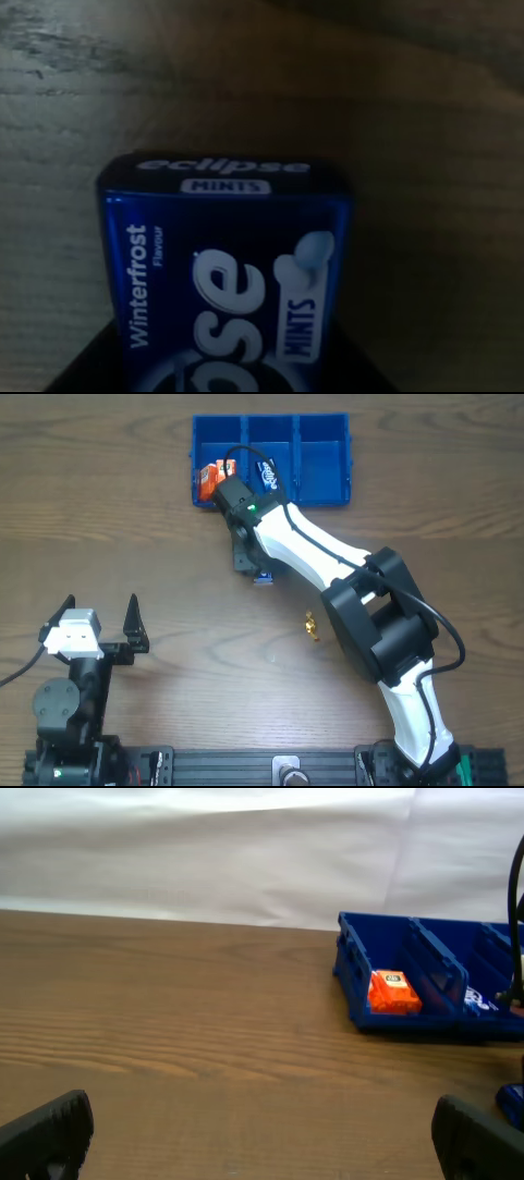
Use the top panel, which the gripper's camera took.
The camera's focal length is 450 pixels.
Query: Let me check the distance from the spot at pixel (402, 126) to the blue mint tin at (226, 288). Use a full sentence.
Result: The estimated distance from the blue mint tin at (226, 288) to the spot at pixel (402, 126) is 4.5 cm.
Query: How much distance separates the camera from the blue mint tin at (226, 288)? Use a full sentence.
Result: The blue mint tin at (226, 288) is at a depth of 6.6 cm.
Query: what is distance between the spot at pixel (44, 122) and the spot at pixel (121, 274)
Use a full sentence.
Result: Measured in 3D, the distance from the spot at pixel (44, 122) to the spot at pixel (121, 274) is 3.3 cm.
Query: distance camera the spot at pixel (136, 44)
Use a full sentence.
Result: The spot at pixel (136, 44) sits 7.5 cm from the camera.
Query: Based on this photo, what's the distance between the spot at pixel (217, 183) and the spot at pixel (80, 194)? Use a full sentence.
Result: From the spot at pixel (217, 183) to the spot at pixel (80, 194) it is 3.2 cm.
